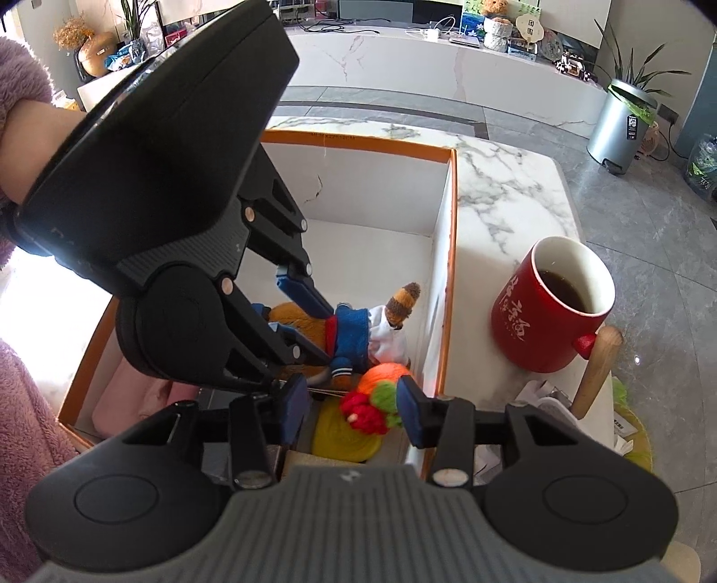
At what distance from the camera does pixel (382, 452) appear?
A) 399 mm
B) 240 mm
B
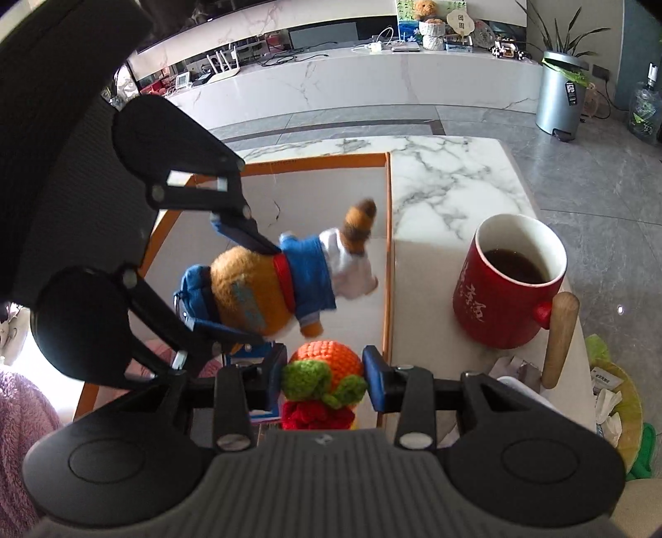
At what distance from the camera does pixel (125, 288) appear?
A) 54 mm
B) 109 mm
B
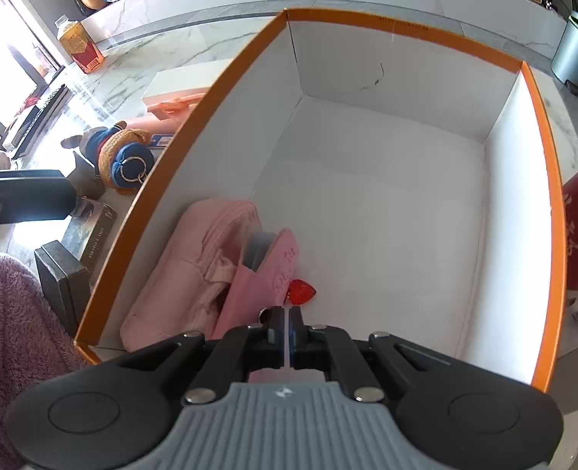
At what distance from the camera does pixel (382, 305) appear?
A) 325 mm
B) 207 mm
B
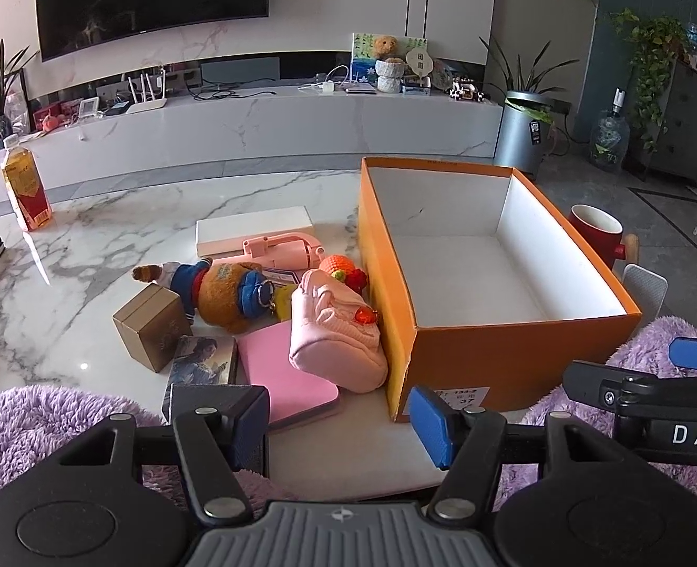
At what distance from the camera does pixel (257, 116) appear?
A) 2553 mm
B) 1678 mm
B
